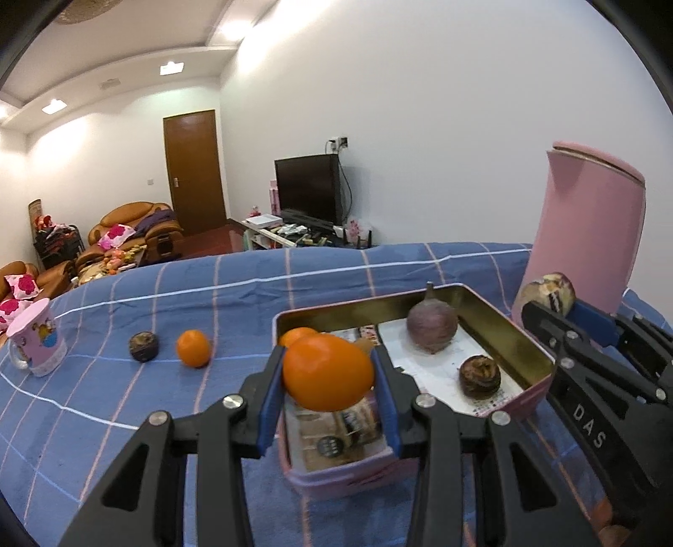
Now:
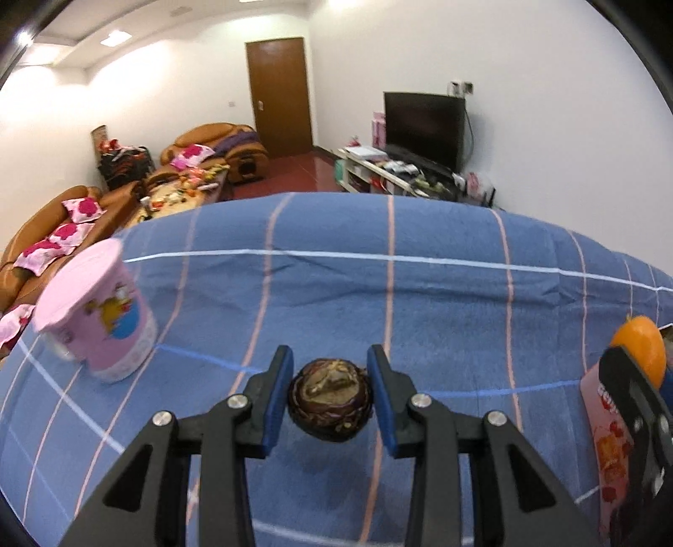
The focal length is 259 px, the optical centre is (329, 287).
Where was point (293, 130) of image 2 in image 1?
[207, 205]
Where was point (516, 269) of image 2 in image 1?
[220, 287]
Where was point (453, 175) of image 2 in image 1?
[334, 227]
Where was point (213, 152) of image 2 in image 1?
[134, 231]
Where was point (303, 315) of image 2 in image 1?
[122, 331]
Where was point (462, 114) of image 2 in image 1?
[337, 169]
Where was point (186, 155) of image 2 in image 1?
[110, 235]
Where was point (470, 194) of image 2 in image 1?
[351, 242]
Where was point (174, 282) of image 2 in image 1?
[76, 324]
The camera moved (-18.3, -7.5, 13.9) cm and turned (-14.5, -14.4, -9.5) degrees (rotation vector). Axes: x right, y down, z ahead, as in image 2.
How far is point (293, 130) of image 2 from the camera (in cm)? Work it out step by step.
Same point in image 1: (207, 205)
Lens distortion: too large to triangulate
Estimated depth ≈ 350.1 cm
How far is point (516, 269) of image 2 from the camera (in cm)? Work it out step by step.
Same point in image 1: (220, 287)
Lens distortion: too large to triangulate
Estimated depth ≈ 15.3 cm
